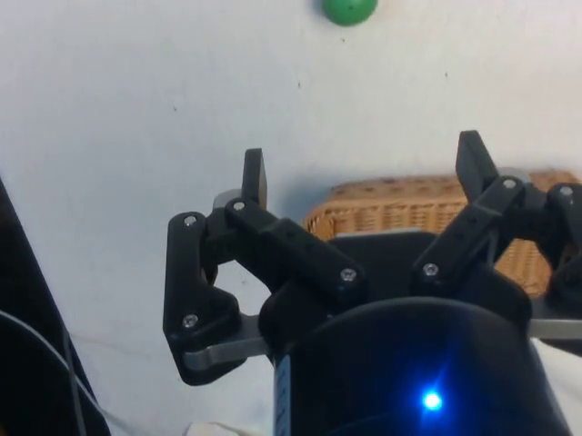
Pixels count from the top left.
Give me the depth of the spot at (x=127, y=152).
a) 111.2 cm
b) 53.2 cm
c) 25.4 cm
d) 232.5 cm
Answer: b)
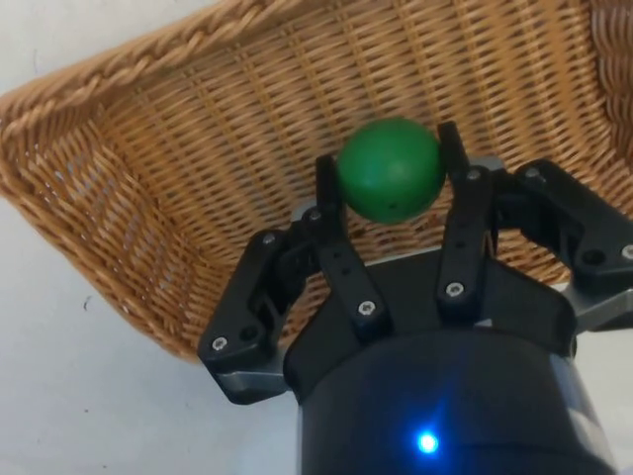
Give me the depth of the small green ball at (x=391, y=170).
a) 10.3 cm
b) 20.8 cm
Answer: b)
